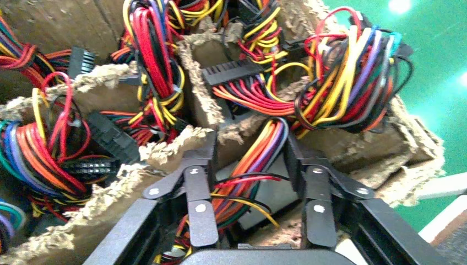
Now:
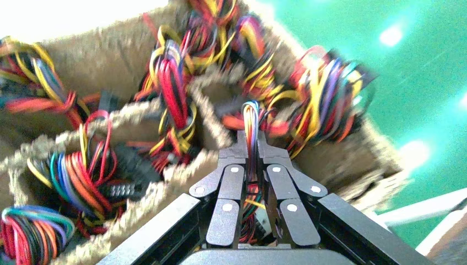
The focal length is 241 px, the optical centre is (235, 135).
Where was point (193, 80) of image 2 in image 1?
[180, 39]
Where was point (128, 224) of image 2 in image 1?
[94, 212]
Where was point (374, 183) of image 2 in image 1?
[399, 171]
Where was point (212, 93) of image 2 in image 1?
[205, 56]
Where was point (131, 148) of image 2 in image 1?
[107, 117]
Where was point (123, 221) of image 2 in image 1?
[87, 209]
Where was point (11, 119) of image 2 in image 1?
out of view
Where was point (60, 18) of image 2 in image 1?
out of view
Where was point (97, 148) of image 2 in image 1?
[59, 119]
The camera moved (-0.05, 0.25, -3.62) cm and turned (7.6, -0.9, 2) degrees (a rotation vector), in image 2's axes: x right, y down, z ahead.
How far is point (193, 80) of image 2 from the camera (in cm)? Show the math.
In image 1: (180, 39)
Lens distortion: small
Corrected for the turn = (180, 39) rotated by (-7.6, 0.9, -2) degrees = (184, 76)
Shift in x = 184 - 193 = -9 px, too small to triangulate
Depth ≈ 22.9 cm
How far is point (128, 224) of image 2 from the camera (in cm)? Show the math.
In image 1: (94, 212)
Lens distortion: small
Corrected for the turn = (94, 212) rotated by (-7.6, 0.9, -2) degrees = (95, 253)
Shift in x = 95 - 128 = -33 px
Pixels from centre = 95 - 235 = -140 px
Depth = (focal length · move right - pixels from centre · move ahead) / shift = (241 · (-0.05) - (-140) · (-3.62)) / (-33) = (-12.05 - 506.8) / (-33) = -518.85 / (-33) = 15.7 cm
